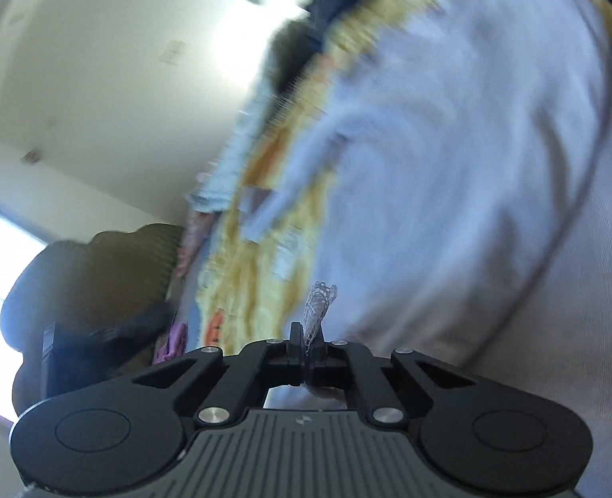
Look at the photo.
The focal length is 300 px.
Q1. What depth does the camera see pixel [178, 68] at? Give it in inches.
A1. 62.4

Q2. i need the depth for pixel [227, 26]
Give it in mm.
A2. 1509

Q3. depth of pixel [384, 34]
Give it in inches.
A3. 13.4

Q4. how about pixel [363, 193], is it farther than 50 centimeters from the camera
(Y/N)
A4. N

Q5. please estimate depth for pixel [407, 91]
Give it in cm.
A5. 24.9

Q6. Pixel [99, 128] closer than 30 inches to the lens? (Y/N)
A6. N

